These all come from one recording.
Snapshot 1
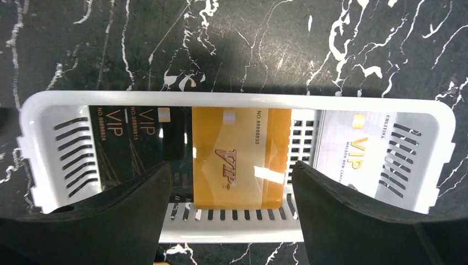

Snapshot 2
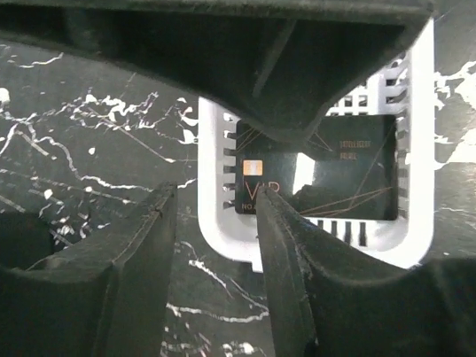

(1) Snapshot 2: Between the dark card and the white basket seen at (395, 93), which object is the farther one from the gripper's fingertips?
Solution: The white basket.
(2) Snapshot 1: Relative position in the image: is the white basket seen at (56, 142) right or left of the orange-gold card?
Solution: Left.
